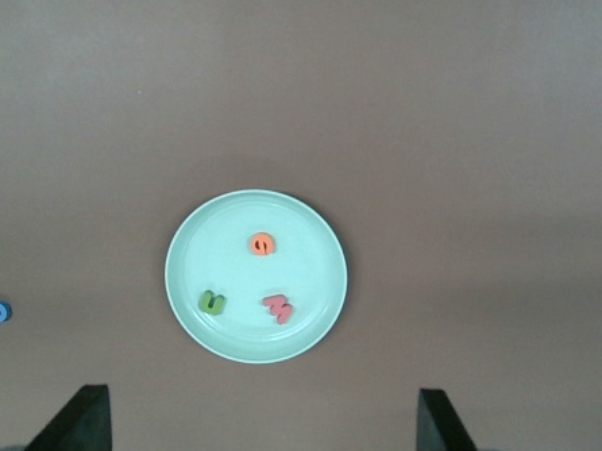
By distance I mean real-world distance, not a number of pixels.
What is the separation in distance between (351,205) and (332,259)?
62 mm

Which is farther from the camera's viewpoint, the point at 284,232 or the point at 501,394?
the point at 501,394

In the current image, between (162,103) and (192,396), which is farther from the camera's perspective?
(192,396)

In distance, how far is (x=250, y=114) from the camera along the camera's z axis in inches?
21.82

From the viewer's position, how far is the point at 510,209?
56.5cm

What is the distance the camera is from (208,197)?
57.8cm

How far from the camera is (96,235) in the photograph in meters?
0.594

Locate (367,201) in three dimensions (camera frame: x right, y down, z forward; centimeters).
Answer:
(7.3, -2.6, 57.0)

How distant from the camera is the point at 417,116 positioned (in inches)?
21.54

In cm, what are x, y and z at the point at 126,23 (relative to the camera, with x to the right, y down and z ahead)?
(-18.3, -21.1, 53.9)

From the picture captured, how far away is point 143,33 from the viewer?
0.540 meters

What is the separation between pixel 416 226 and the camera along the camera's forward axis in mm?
574

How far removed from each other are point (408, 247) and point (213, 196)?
222 millimetres

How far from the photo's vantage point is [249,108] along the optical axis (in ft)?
1.815

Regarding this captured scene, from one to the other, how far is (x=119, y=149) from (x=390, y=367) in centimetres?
39.5

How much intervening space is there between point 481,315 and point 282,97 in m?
0.329

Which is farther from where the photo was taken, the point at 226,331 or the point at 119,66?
the point at 226,331

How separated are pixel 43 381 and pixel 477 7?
25.68 inches

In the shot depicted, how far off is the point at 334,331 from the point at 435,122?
260mm

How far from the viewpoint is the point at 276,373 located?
2.042 ft

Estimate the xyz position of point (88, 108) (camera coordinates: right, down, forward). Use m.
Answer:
(-0.230, -0.127, 0.561)
